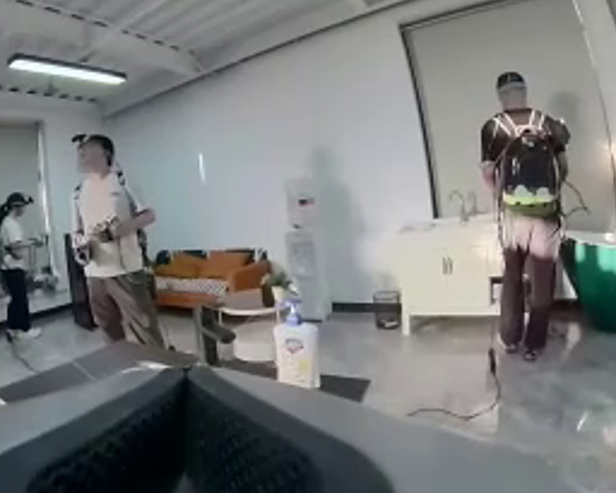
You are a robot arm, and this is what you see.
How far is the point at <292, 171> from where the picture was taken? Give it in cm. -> 362.5 cm
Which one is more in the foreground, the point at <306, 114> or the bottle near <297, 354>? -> the bottle near <297, 354>
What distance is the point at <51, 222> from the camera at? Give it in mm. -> 3817 mm
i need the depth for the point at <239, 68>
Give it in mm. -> 3590 mm
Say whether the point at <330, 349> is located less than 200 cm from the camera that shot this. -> no
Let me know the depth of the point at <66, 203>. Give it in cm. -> 397.0 cm
